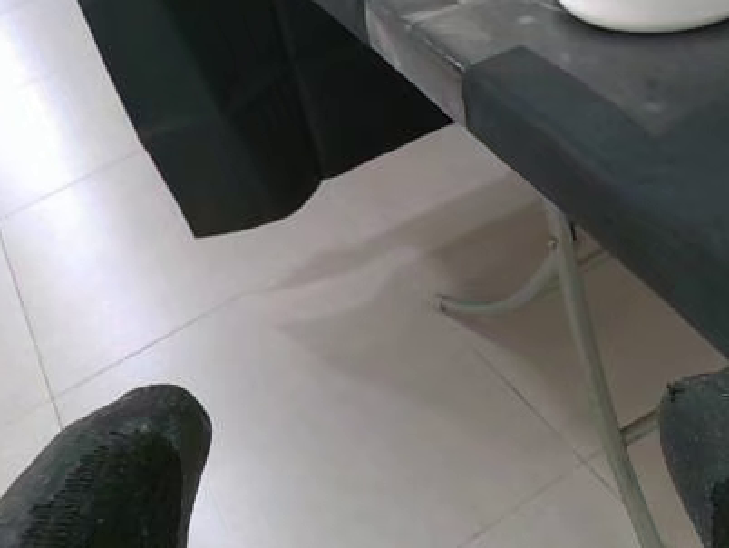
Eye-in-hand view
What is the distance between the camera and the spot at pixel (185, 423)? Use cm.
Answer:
The spot at pixel (185, 423) is at a depth of 9.1cm.
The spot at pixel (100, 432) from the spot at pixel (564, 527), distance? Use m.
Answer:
In the real scene, the spot at pixel (100, 432) and the spot at pixel (564, 527) are separated by 0.842m, point to point.
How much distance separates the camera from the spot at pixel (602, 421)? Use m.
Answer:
The z-distance from the camera to the spot at pixel (602, 421) is 0.713m.
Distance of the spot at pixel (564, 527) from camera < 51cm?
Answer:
No
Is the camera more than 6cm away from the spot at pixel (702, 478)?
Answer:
Yes
